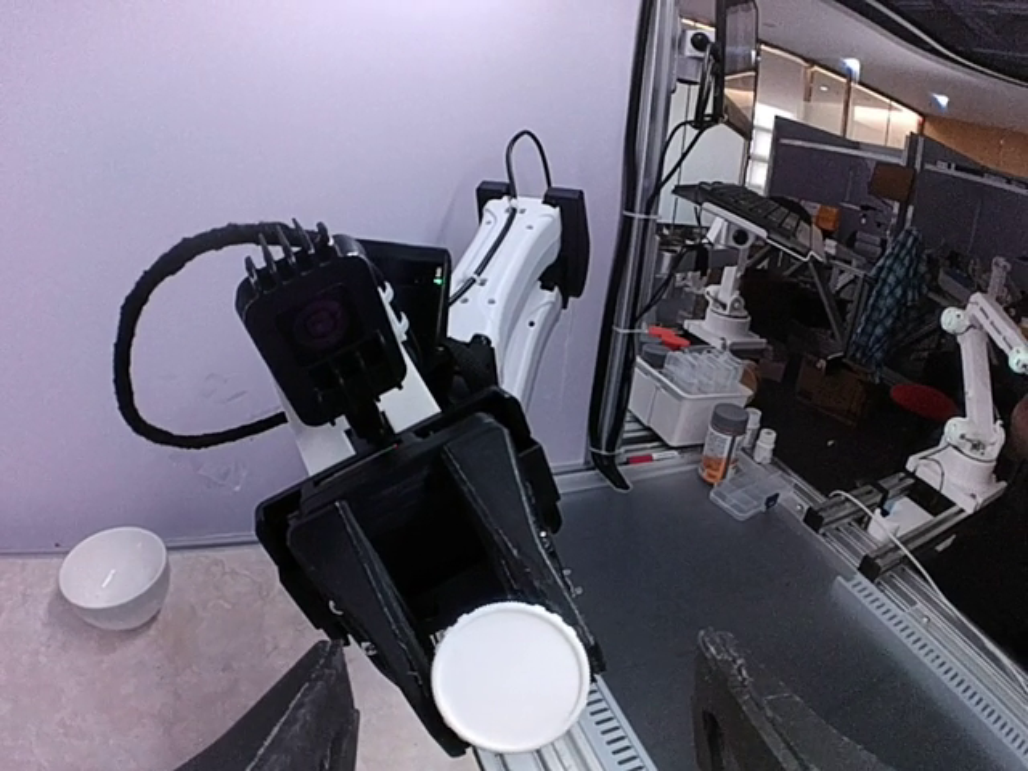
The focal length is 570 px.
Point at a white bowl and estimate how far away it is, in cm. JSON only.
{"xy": [116, 577], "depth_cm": 45.5}
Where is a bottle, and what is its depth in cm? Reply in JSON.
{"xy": [730, 421], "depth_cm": 72.9}
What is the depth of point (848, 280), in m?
3.393
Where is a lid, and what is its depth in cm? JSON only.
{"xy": [511, 665], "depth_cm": 9.6}
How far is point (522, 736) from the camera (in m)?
0.091
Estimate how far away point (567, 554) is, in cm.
62.0
